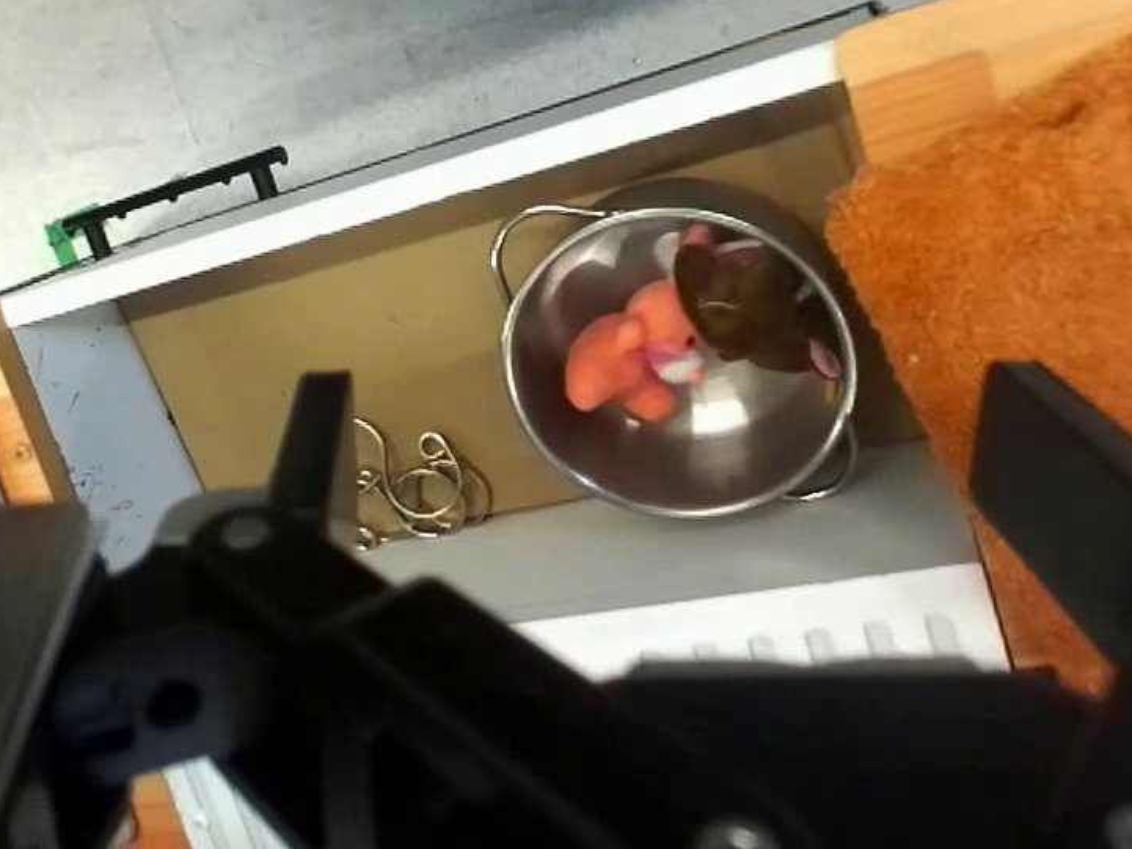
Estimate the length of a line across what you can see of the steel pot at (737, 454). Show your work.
Real span ≈ 12.0 cm
Opposite edges: (507, 382), (843, 318)
Apparent span = sqrt((843 - 507)^2 + (382 - 318)^2) = 342 px
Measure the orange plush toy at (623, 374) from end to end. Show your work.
Real span ≈ 5.2 cm
Opposite edges: (577, 407), (691, 327)
Apparent span = sqrt((691 - 577)^2 + (407 - 327)^2) = 139 px
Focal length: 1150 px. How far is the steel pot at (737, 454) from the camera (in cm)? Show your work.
Distance from the camera = focal length * real span / apparent span = 1150 * 12.0 / 342 = 40.4 cm
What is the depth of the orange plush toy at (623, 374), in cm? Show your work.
Distance from the camera = focal length * real span / apparent span = 1150 * 5.2 / 139 = 43.0 cm
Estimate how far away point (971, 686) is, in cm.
9.4
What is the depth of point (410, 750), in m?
0.087
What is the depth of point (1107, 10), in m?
0.302
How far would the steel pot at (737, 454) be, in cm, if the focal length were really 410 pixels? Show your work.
Distance from the camera = focal length * real span / apparent span = 410 * 12.0 / 342 = 14.4 cm
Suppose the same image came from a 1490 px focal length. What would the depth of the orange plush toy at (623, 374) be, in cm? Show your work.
Distance from the camera = focal length * real span / apparent span = 1490 * 5.2 / 139 = 55.7 cm
